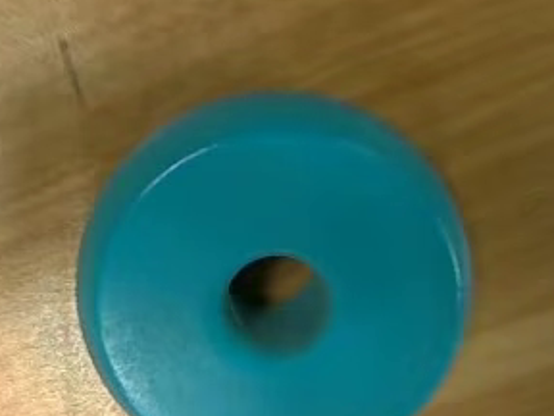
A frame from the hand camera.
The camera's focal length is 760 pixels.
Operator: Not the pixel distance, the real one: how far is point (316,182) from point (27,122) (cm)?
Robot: 5 cm
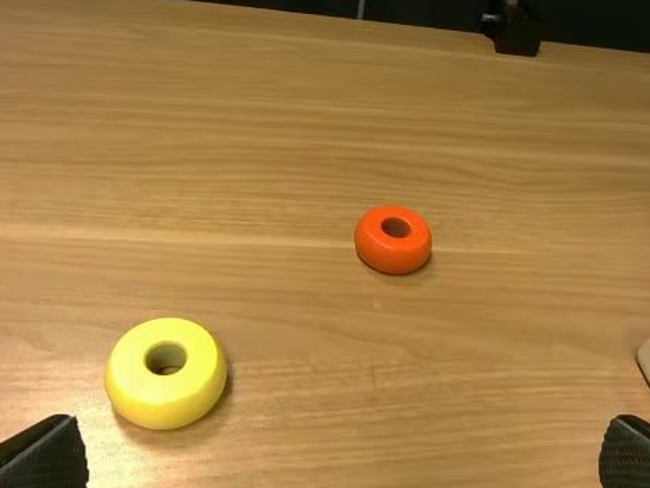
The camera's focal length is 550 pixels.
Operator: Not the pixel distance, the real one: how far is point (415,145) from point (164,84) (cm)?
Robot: 20 cm
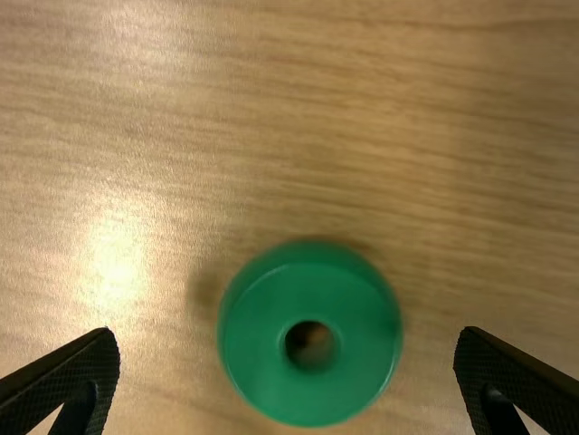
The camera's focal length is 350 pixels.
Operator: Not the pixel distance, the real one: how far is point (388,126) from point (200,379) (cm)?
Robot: 11 cm
